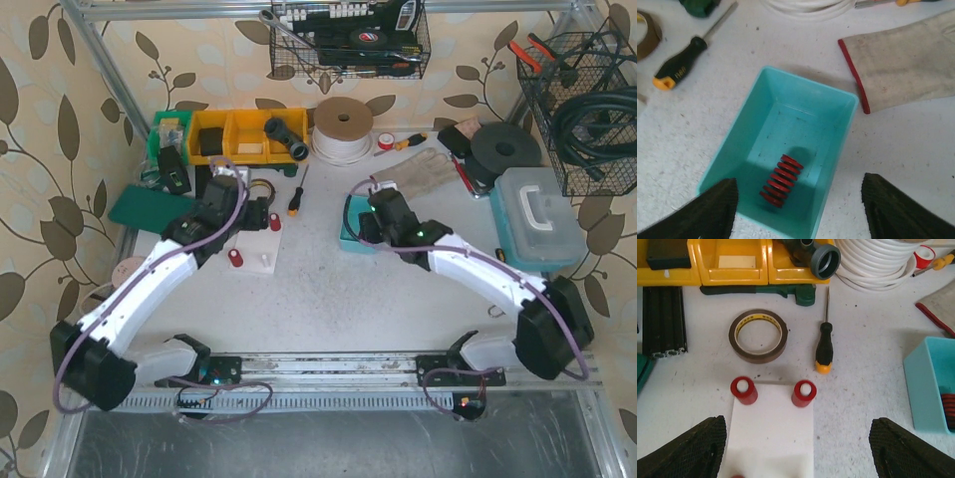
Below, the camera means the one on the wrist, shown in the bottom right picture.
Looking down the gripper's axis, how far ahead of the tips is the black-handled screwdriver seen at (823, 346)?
23.2 centimeters
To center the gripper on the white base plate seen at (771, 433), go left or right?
left
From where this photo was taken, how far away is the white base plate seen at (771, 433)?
27.5 centimeters
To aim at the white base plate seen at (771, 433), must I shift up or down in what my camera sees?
down
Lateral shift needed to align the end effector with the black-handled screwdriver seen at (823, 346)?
3.8 centimeters right
